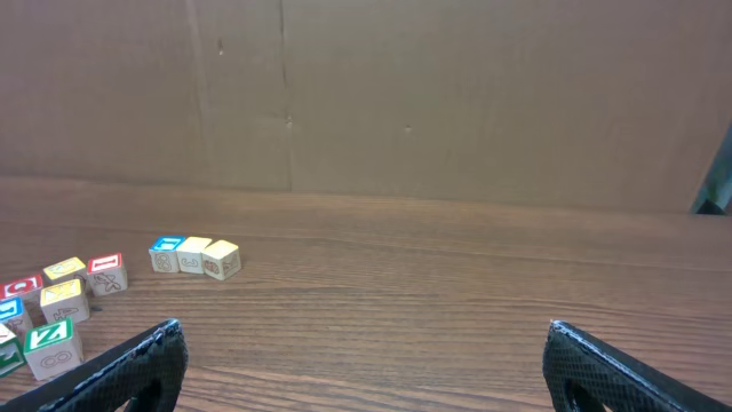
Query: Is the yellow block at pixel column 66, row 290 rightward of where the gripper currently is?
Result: No
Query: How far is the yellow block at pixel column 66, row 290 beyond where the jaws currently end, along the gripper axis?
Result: It's 21.0 cm.
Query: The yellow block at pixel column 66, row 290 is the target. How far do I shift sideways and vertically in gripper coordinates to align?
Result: It's 28.3 cm left and 14.8 cm down in the gripper's frame.
